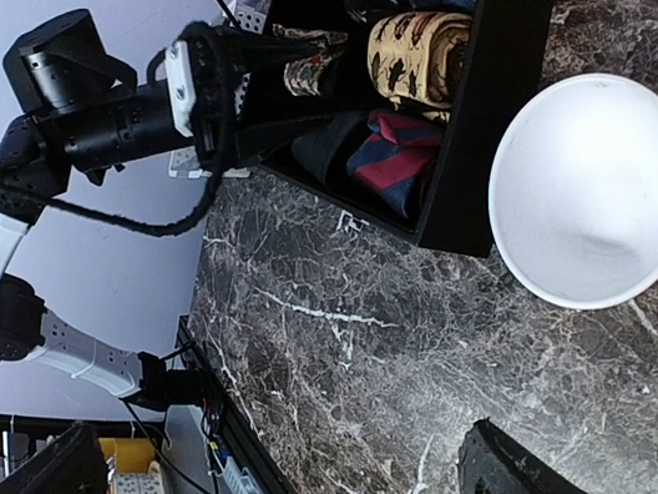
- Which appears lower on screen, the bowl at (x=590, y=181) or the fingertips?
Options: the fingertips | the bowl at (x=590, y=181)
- the fingertips
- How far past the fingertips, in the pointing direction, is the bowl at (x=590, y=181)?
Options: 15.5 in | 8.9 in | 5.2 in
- 5.2 in
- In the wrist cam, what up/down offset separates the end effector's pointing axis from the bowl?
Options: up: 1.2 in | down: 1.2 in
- up: 1.2 in
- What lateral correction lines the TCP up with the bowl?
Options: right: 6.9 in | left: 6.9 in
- right: 6.9 in
